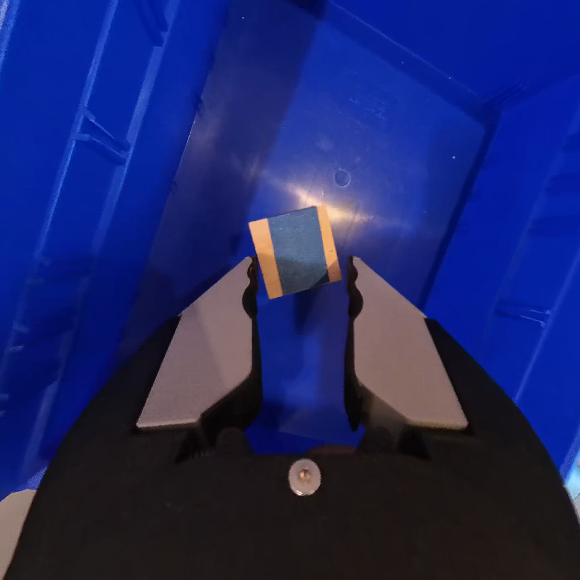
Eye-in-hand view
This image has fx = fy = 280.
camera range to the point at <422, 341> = 3.2 in
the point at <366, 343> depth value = 3.2 in
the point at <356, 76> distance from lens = 6.5 in
